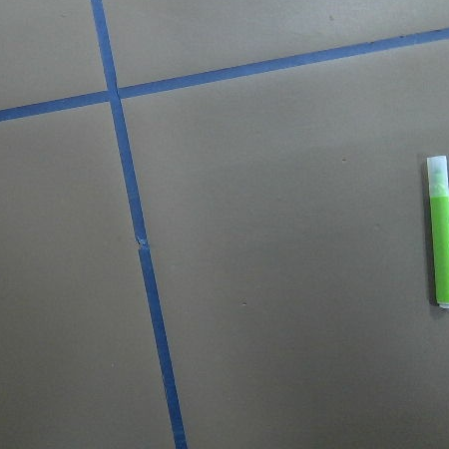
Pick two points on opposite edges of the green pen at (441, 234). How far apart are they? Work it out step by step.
True size ≈ 13.5 cm
Opposite edges: (436, 156), (447, 308)
Apparent size = √((447 - 436)² + (308 - 156)²) = 152 px
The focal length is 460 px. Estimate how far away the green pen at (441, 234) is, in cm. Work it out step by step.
Depth = focal length · true size / apparent size = 460 · 13.5 / 152 = 40.9 cm
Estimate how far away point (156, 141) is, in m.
0.414
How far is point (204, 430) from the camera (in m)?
0.403
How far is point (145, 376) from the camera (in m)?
0.404
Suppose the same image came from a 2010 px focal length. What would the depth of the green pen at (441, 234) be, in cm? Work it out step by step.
Depth = focal length · true size / apparent size = 2010 · 13.5 / 152 = 178.5 cm
